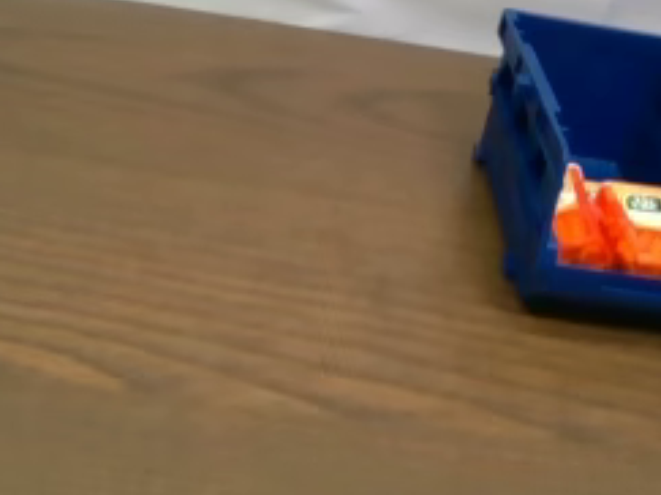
Prompt: How far does point (x=605, y=289) lie from the point of view of this shot? Answer in centimetres.
Response: The depth is 37.5 centimetres.

Prompt: Check if point (x=224, y=338) is closer to camera than point (x=159, y=25). (Y/N)
Response: Y

Prompt: What's the distance from my viewpoint to point (x=379, y=221)? Answer in centimetres.
Response: The depth is 43.5 centimetres.

Prompt: Camera-to-point (x=31, y=262) range? Answer in centimetres.
Response: About 36.6 centimetres.

